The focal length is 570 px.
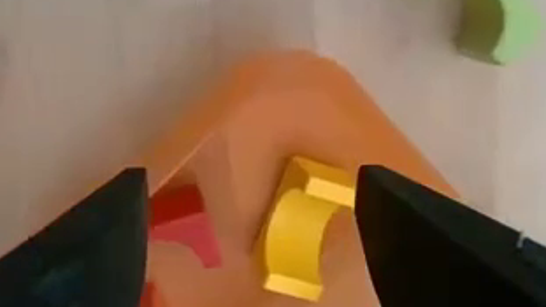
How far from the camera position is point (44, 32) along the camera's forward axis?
0.805 feet

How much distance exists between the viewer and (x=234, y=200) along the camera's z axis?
29.6 cm

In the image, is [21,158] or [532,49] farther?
[532,49]

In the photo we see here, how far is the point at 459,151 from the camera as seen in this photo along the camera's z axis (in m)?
0.32

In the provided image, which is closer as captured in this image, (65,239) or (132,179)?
(65,239)

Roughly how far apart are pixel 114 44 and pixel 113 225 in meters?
0.19

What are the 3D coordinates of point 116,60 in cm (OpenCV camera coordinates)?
(-7.3, -4.3, 25.8)

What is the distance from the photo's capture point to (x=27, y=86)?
0.25m

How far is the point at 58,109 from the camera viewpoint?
0.848 ft

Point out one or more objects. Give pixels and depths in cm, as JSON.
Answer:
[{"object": "yellow arched block", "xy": [299, 227], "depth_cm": 29.5}, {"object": "orange tray", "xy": [285, 107], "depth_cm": 28.6}]

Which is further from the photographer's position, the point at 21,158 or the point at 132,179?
the point at 21,158

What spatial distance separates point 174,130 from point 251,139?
39 mm

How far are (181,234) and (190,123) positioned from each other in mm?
51

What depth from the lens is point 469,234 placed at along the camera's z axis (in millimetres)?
82

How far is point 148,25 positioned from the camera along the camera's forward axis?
0.841ft

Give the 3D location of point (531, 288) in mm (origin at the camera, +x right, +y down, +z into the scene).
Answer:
(28, 15, 68)

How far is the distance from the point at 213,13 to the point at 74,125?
85 millimetres

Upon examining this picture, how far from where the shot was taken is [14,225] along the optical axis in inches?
10.69
